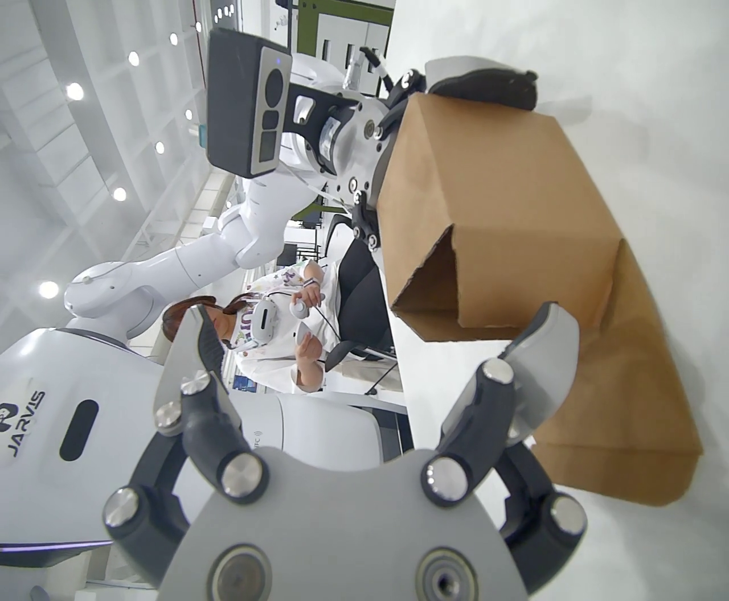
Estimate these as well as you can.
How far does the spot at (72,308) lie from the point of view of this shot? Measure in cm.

41.3 cm.

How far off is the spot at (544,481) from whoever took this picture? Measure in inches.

2.7 in.

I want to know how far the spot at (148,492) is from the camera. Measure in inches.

2.4 in.

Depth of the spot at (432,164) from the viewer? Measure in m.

0.108 m.

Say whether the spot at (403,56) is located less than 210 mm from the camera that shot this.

Nope.

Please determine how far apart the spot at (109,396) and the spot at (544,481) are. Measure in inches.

18.1 in.

